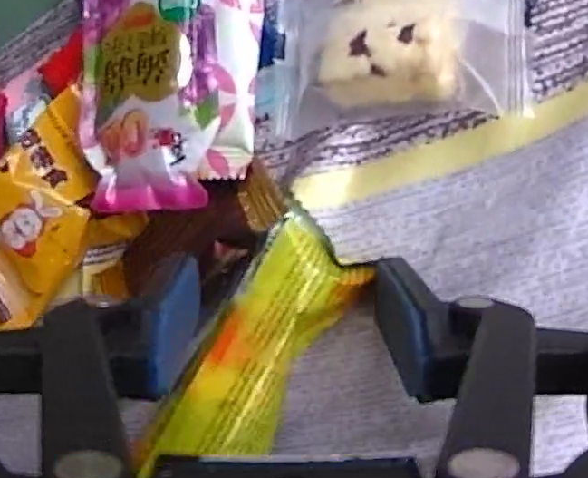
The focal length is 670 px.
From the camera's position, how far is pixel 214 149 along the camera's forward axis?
0.624ft

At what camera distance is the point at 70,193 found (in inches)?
8.24

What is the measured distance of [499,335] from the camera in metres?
0.09

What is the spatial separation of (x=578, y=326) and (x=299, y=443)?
76 millimetres

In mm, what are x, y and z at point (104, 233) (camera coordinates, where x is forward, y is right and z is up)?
(218, -63, 1)

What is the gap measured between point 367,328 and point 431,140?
2.09 inches

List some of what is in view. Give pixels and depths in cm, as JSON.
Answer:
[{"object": "yellow-green packet", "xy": [257, 336], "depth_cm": 13.8}]

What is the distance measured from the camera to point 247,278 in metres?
0.14

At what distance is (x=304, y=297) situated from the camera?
0.14m

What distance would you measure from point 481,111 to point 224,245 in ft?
0.26

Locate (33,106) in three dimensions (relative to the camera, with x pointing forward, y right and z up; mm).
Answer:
(253, -105, 50)

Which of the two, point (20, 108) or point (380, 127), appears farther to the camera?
point (20, 108)

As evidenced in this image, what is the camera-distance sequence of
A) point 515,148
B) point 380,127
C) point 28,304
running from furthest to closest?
1. point 28,304
2. point 380,127
3. point 515,148

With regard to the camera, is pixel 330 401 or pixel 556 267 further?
pixel 330 401

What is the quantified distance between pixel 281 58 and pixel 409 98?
4.9 cm

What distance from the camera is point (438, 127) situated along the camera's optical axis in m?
0.18

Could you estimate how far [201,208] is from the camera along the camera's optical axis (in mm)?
194

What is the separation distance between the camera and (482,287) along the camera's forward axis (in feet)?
0.53
